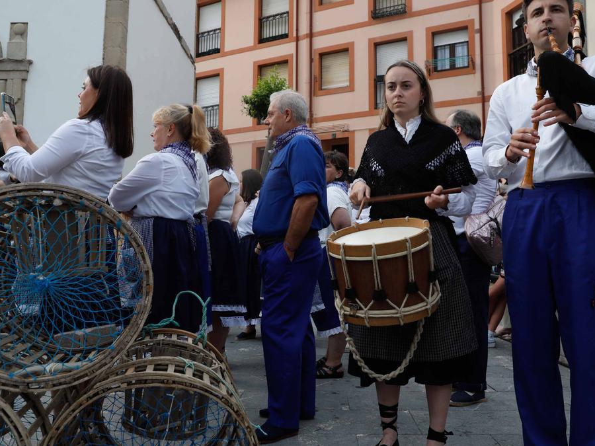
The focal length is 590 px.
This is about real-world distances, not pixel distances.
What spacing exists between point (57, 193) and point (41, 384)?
68 cm

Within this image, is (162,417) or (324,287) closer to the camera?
(162,417)

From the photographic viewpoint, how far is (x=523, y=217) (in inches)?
96.6

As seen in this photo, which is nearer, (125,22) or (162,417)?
(162,417)

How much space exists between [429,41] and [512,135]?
768 inches

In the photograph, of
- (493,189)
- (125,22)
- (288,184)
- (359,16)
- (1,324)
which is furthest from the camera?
(359,16)

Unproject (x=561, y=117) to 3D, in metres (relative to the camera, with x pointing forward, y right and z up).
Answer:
(2.23, 1.00, 0.40)

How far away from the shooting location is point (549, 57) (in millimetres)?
2242

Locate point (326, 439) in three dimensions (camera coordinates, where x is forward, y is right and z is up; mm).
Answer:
(3197, 159, -1170)

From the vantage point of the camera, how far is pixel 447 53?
2059cm

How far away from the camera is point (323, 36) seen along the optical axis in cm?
2252

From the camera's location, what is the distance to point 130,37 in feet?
37.2

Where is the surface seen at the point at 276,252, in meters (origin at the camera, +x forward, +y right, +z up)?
(3.38, -0.12, -0.17)

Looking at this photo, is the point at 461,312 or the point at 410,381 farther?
the point at 410,381

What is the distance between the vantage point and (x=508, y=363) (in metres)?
5.33

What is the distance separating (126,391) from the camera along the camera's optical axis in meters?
2.36

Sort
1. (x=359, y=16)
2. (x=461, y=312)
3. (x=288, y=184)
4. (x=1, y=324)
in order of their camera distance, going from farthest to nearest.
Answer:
(x=359, y=16)
(x=288, y=184)
(x=461, y=312)
(x=1, y=324)

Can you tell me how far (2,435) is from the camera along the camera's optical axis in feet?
7.71

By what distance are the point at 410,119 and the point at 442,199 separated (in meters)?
0.54

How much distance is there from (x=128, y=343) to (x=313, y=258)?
147cm

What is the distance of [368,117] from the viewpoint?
69.8ft

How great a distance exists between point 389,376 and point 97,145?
1.76 meters

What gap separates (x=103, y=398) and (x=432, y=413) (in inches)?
56.2
